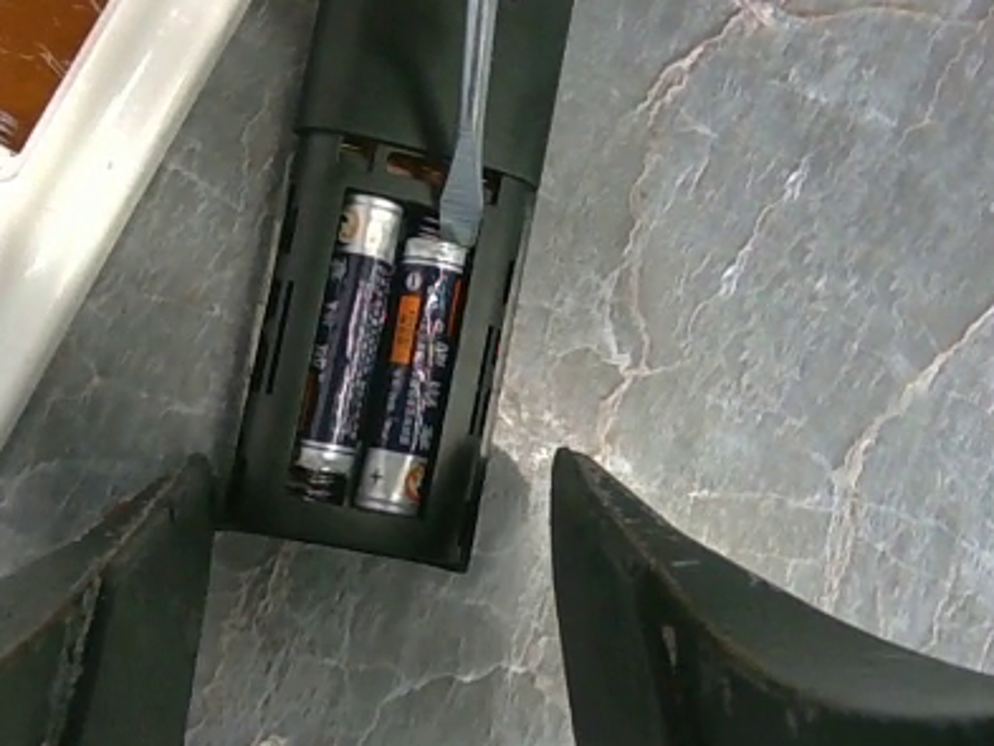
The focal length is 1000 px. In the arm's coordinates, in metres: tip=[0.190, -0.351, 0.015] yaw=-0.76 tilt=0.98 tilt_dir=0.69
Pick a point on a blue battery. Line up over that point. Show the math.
Blue battery: at (405, 431)
Spot straight below the gripper: (379, 486)
Gap right in the image: about 0.003 m
Gap up in the image: about 0.008 m
Image right, in the arm's axes = (cos(yaw), sin(yaw)) = (cos(-0.76), sin(-0.76)) = (0.725, -0.689)
Image up, in the arm's axes = (-sin(yaw), cos(yaw)) = (0.689, 0.725)
Move = gap right * image right + gap up * image up = 0.003 * (0.725, -0.689) + 0.008 * (0.689, 0.725) = (0.008, 0.004) m
New position = tip + move = (0.190, -0.351) + (0.008, 0.004) = (0.198, -0.347) m
Length of the move = sqrt(0.008^2 + 0.004^2) = 0.009 m
Lined up before the move (within 0.02 m)? 0.009 < 0.02, so yes
